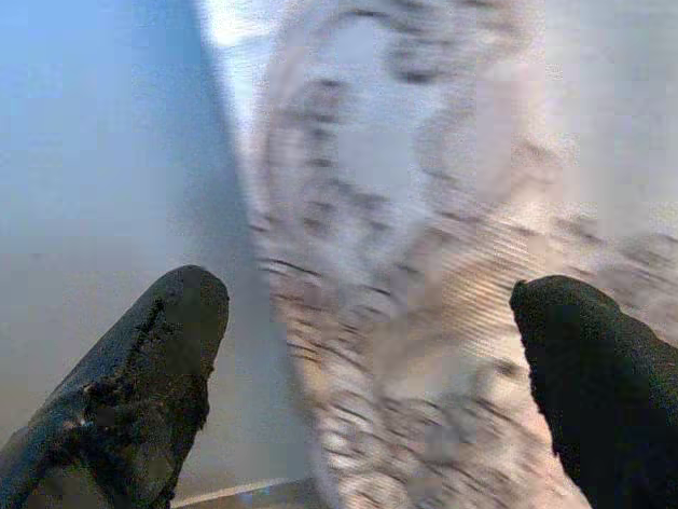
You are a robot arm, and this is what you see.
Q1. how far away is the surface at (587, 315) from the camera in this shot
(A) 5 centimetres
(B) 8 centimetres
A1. (B)

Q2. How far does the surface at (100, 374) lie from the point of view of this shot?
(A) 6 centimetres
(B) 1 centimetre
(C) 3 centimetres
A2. (A)

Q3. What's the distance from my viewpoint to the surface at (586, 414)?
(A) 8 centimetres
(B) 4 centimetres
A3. (A)

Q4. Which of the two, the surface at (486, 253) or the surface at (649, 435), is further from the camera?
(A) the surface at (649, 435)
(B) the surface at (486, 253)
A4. (B)

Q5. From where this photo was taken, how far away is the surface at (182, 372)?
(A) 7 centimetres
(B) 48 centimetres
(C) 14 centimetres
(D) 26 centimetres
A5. (A)

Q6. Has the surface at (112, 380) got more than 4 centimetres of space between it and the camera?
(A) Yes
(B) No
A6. (A)

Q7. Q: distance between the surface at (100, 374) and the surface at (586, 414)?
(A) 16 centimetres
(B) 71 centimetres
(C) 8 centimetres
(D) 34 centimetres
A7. (C)

